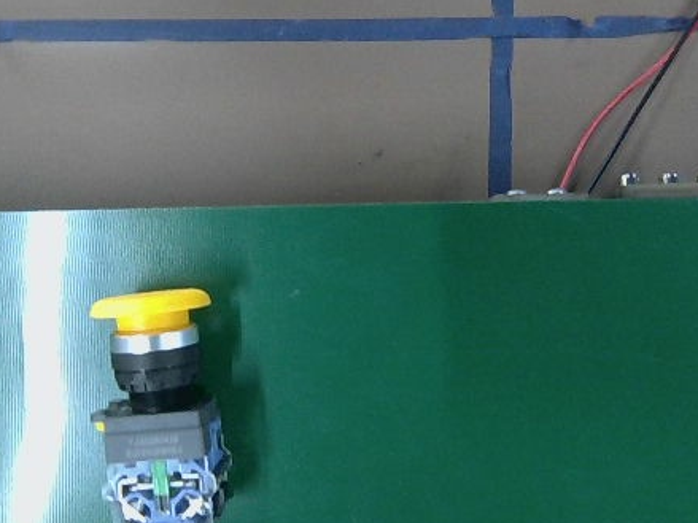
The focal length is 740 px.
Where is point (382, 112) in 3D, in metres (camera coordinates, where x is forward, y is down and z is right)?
(0.341, -0.068, 0.015)

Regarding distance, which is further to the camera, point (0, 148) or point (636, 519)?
point (0, 148)

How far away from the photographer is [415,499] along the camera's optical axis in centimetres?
26.4

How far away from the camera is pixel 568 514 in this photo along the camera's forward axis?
0.261m

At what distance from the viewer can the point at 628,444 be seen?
0.263 m

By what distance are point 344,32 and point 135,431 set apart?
202 millimetres

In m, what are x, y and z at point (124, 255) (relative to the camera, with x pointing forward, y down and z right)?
(0.273, -0.002, -0.082)

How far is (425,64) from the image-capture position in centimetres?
34.1

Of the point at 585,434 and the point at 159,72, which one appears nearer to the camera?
the point at 585,434

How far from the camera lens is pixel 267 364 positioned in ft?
0.884

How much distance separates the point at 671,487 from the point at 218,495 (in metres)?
0.160

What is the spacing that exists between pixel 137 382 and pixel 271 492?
0.063 m

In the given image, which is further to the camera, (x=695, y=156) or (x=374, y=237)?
(x=695, y=156)

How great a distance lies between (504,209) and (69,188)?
20.2cm

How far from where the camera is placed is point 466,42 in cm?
34.1

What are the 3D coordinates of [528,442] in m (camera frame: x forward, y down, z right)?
(0.264, 0.065, 0.065)

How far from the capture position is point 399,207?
0.268 m

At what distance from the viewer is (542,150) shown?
0.338 metres

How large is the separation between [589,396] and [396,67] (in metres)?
0.170

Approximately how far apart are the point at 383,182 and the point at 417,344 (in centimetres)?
9.8

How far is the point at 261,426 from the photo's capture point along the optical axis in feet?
0.879
